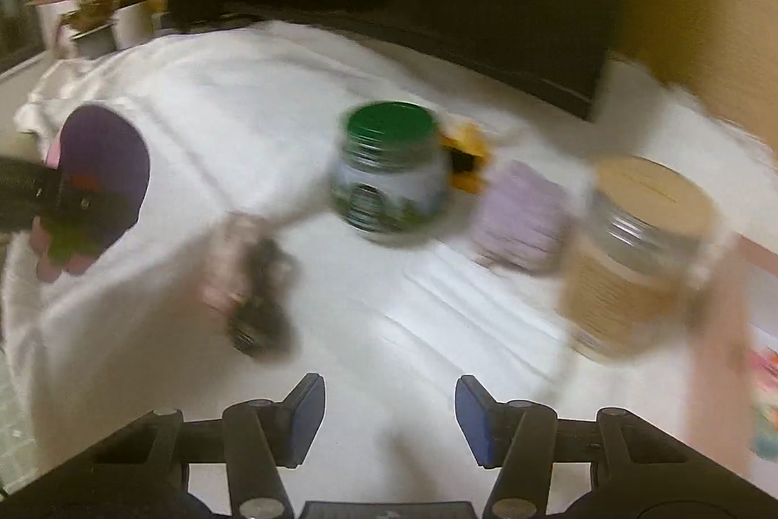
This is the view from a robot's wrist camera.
Prompt: Would the tan-lidded jar seen at (x=642, y=257) get closer to the centre if the camera's view shifted left?
Response: No

Prompt: Trimming a strip off just one side edge, which side, left or right, would you crop to cut out the tan-lidded jar seen at (x=642, y=257) but keep the green-lidded jar seen at (x=389, y=171)?
Response: Right

Prompt: Suppose someone stood far beyond both objects, looking straight back toward the camera. Which would be nearer to them, the tan-lidded jar seen at (x=642, y=257) or the green-lidded jar seen at (x=389, y=171)?
Response: The green-lidded jar

Prompt: If the lens is focused on the green-lidded jar seen at (x=389, y=171), should I tell the photographer to turn the focus nearer or farther to sharpen the tan-lidded jar seen at (x=642, y=257)?
Response: Nearer

